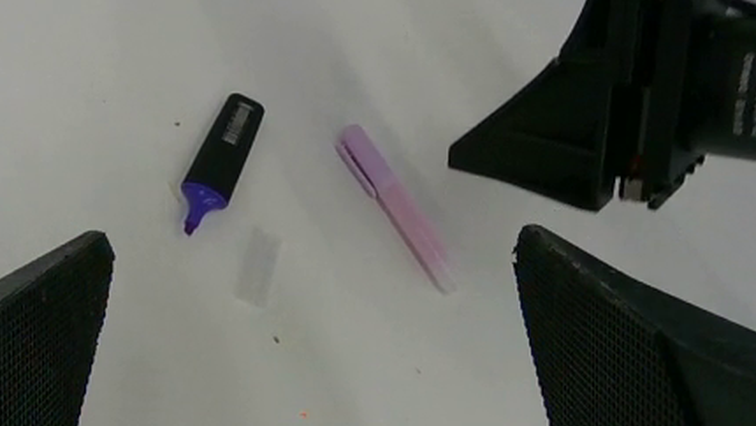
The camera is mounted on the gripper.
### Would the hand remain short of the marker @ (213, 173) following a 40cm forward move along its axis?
No.

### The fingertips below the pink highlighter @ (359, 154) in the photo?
Yes.

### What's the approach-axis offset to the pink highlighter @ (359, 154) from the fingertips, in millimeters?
Around 191mm.

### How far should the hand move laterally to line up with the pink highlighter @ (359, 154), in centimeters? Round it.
Right by 3cm.

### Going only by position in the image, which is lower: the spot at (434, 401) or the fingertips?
The spot at (434, 401).

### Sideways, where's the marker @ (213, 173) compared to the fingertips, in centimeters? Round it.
Left by 5cm.

